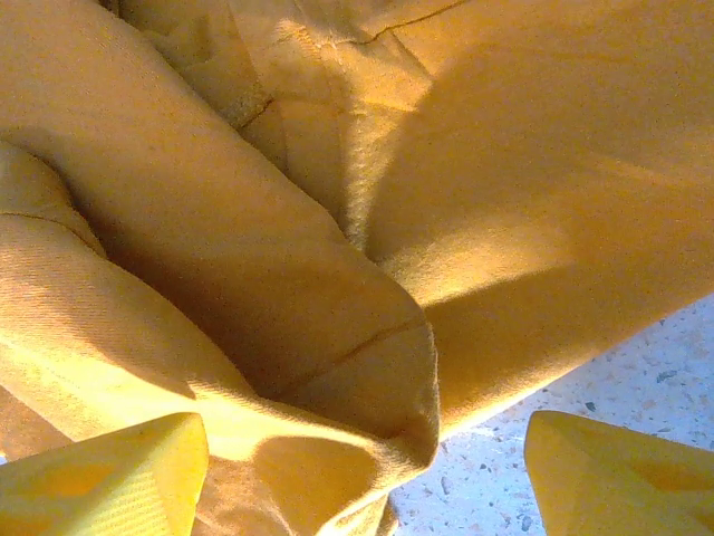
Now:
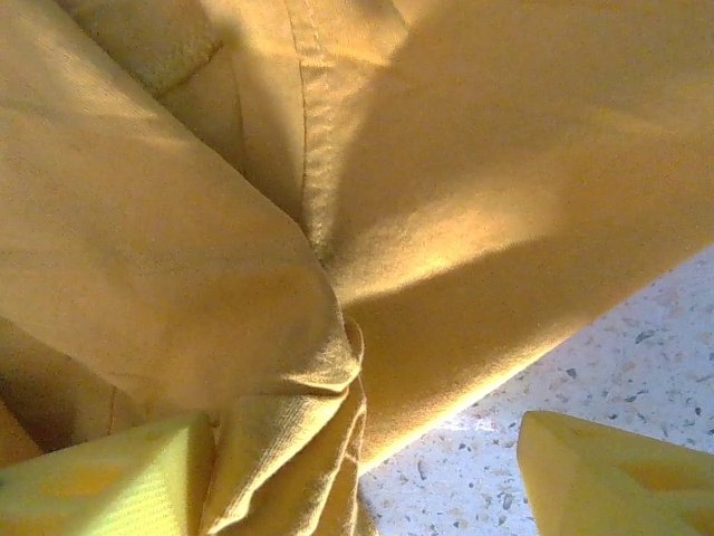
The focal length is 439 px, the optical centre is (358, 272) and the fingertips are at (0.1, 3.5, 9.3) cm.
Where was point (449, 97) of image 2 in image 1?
[467, 141]
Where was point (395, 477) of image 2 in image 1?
[420, 489]
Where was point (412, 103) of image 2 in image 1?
[434, 145]
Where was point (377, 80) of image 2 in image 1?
[404, 125]
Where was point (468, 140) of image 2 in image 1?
[483, 180]
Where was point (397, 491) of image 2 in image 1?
[422, 503]
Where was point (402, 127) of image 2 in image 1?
[425, 166]
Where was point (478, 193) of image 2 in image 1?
[490, 229]
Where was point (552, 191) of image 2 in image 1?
[560, 229]
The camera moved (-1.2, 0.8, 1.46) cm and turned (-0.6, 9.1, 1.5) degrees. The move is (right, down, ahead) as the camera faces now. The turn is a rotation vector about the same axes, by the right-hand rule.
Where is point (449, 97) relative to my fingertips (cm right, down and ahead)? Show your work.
In image 1: (467, 141)
Lens distortion: small
Without the rotation = (467, 141) rotated by (0.6, -9.1, -1.5) degrees = (392, 138)
Parallax in x = 392 - 449 = -57 px
Pixels from centre = 392 - 358 = 34 px
Depth = (focal length × move right - pixels from centre × move ahead) / parallax = (439 × (-1.2) - 34 × 1.46) / (-57) = (-526.8 - 49.64) / (-57) = -576.44 / (-57) = 10.1 cm
Right of the camera = (x - centre x) × depth / focal length = (449 - 358) × 10.1 / 439 = 2.1 cm
Down from the camera = (y - centre y) × depth / focal length = (97 - 272) × 10.1 / 439 = -4.0 cm
Offset = (right, down, depth) - fingertips = (2.1, -4.0, 10.1) - (0.1, 3.5, 9.3) = (2.0, -7.5, 0.8) cm
Would the fingertips close on that exact spot? no
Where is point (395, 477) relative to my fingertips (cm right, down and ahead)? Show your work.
In image 1: (420, 489)
Lens distortion: small
Without the rotation = (420, 489) rotated by (0.6, -9.1, -1.5) degrees = (355, 480)
Parallax in x = 355 - 395 = -40 px
Pixels from centre = 355 - 358 = -3 px
Depth = (focal length × move right - pixels from centre × move ahead) / parallax = (439 × (-1.2) - (-3) × 1.46) / (-40) = (-526.8 - (-4.38)) / (-40) = -522.42 / (-40) = 13.1 cm
Right of the camera = (x - centre x) × depth / focal length = (395 - 358) × 13.1 / 439 = 1.1 cm
Down from the camera = (y - centre y) × depth / focal length = (477 - 272) × 13.1 / 439 = 6.1 cm
Offset = (right, down, depth) - fingertips = (1.1, 6.1, 13.1) - (0.1, 3.5, 9.3) = (1.0, 2.6, 3.8) cm
Would the fingertips close on that exact spot? no
